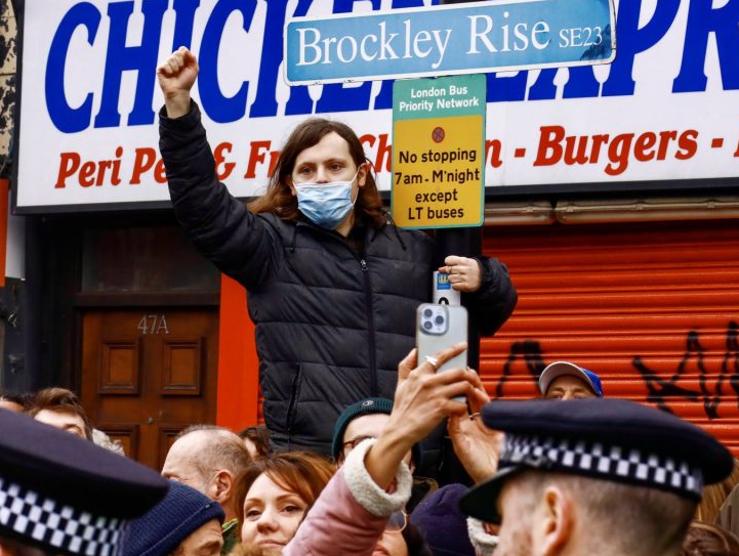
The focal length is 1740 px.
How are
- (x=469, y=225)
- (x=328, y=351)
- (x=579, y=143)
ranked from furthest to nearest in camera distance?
(x=579, y=143) > (x=328, y=351) > (x=469, y=225)

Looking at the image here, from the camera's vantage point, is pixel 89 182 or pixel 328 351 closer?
pixel 328 351

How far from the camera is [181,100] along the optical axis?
5699mm

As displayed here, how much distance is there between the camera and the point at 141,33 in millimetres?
11258

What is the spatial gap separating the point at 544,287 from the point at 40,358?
3.59 m

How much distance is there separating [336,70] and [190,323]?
242 inches

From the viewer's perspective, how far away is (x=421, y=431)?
3.65 m

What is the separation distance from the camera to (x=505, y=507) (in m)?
2.72

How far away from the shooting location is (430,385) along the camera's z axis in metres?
3.73

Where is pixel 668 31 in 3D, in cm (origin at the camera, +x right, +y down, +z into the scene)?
(168, -139, 975)

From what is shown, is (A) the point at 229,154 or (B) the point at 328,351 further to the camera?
(A) the point at 229,154

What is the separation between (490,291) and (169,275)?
615 cm

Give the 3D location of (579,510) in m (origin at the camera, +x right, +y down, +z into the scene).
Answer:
(0.31, 0.35, 2.59)

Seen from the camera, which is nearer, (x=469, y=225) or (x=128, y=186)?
(x=469, y=225)

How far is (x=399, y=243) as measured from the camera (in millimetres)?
6389

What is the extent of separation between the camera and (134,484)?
103 inches

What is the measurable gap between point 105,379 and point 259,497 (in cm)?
681

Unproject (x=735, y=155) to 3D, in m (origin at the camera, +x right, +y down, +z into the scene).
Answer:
(2.01, -0.67, 9.51)

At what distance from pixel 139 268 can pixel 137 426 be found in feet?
3.45

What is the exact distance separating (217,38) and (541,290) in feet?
8.60

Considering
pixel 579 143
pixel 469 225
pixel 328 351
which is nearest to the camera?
pixel 469 225

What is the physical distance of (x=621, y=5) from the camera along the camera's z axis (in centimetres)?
987

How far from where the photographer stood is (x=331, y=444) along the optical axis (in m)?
6.46
